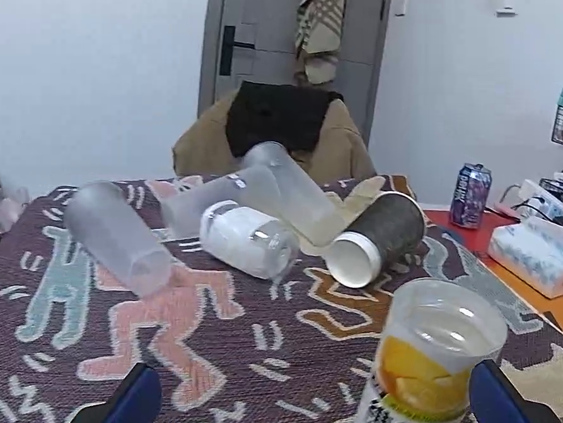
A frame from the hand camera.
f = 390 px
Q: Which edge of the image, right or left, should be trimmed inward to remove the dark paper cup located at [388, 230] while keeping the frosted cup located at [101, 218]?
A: Right
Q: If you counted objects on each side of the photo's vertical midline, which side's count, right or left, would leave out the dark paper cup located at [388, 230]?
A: Left
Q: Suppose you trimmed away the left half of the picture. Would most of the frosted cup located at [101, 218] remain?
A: No
